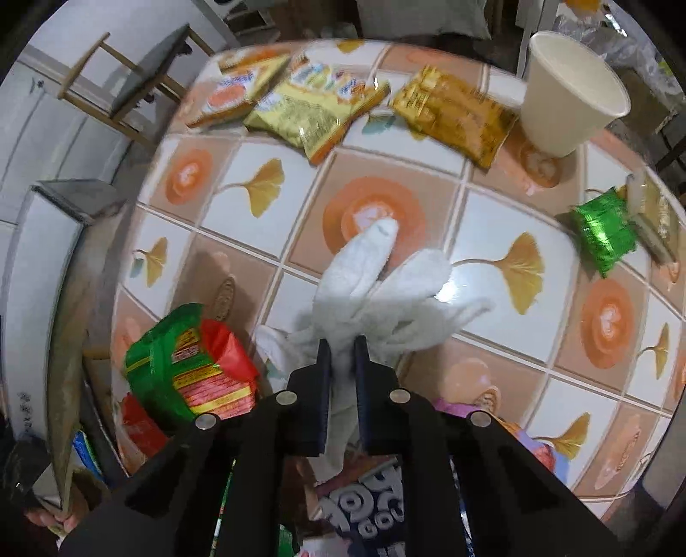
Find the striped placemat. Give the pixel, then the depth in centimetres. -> Not in this picture
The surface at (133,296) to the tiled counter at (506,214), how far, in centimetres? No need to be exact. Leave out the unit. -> 36
